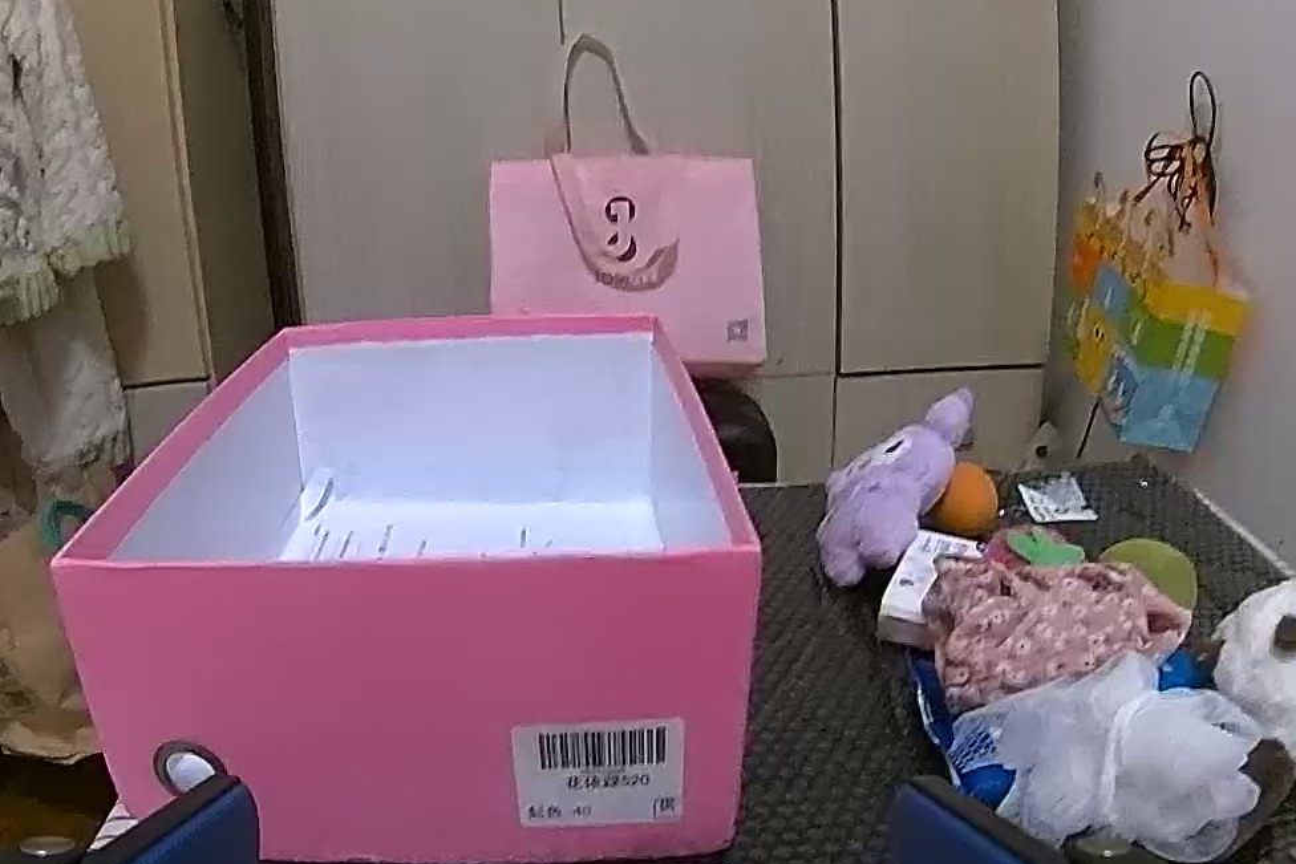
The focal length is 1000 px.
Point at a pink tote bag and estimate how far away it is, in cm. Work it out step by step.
Pixel: (659, 234)
Edge pixels: (500, 162), (758, 235)
Size in the image = sqrt((758 - 500)^2 + (235 - 162)^2) = 268 px
Actual size ≈ 31.5 cm
Depth = focal length * actual size / size in the image = 1000 * 31.5 / 268 = 117.5 cm
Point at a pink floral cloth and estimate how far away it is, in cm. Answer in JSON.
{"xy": [1013, 629], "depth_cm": 33.6}
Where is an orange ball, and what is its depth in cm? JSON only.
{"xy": [968, 504], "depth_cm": 49.0}
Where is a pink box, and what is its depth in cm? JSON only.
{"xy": [437, 576], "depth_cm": 26.4}
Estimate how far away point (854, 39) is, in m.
1.11
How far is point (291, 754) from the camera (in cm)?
28.9
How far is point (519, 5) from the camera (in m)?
1.07
